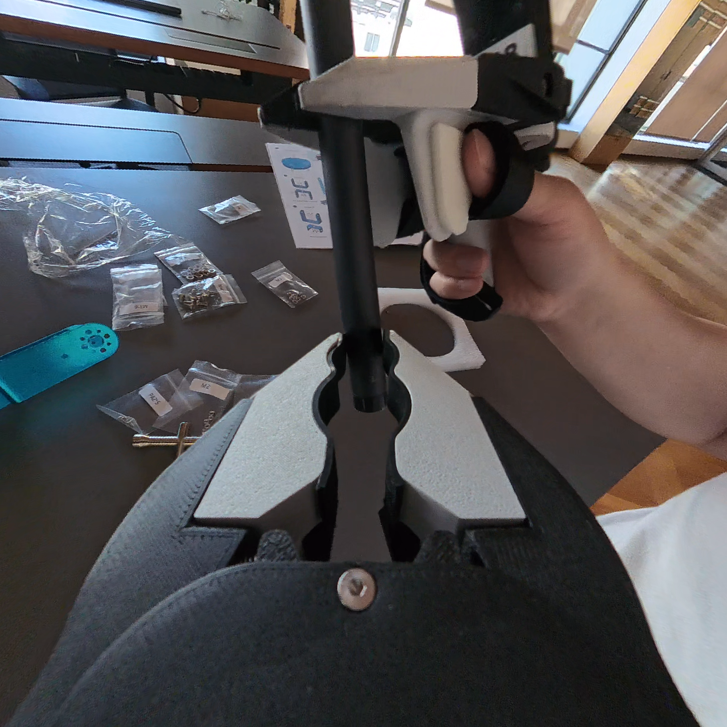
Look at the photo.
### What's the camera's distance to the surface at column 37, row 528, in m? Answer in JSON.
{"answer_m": 0.191}

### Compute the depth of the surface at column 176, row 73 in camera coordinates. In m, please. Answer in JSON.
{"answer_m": 1.040}

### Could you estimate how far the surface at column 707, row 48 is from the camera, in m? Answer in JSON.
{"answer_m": 4.298}

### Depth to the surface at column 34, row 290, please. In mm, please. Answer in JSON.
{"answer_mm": 282}

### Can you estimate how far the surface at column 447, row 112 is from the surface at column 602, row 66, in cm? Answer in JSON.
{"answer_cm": 695.3}

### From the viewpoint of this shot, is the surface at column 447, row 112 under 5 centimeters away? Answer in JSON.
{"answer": false}

